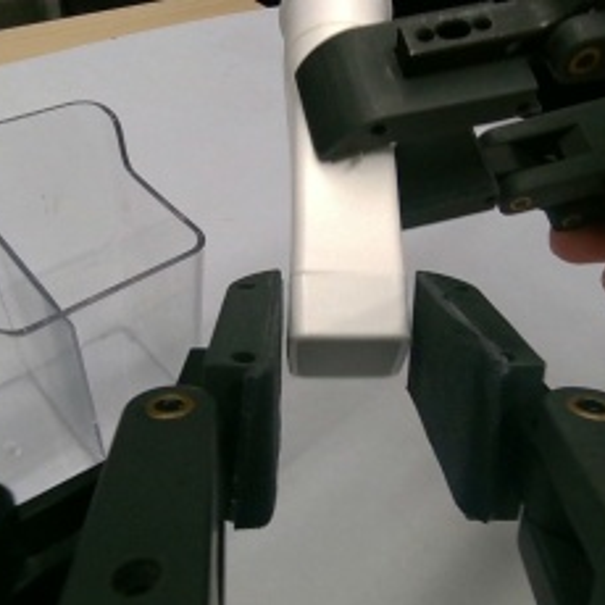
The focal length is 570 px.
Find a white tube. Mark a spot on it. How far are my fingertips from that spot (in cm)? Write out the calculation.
Where the fingertips would meet: at (359, 326), depth ≈ 11.2 cm
White tube: at (348, 306), depth ≈ 9.3 cm
Forward = object depth − fingertip depth = 9.3 − 11.2 = -1.9 cm
Right of the fingertips ≈ -0.3 cm
Down from the fingertips ≈ -0.4 cm
Distance = √(forward² + right² + down²) = √((-1.9)² + (-0.3)² + (-0.4)²) = 2.0 cm
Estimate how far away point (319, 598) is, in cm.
18.3
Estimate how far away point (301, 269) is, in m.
0.096
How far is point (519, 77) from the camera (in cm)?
10.1
